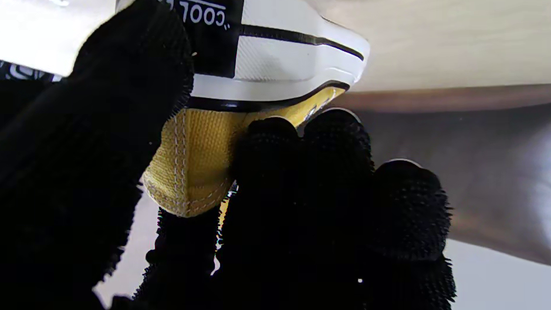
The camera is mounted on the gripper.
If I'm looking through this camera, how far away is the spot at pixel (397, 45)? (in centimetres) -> around 38.4 cm
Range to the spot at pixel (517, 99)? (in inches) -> around 17.8 in
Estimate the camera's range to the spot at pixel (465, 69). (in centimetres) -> around 42.3 cm
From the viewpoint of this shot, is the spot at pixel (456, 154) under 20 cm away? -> no
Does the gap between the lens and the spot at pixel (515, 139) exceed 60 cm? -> no
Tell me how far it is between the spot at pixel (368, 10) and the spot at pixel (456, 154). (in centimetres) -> around 28.2 cm
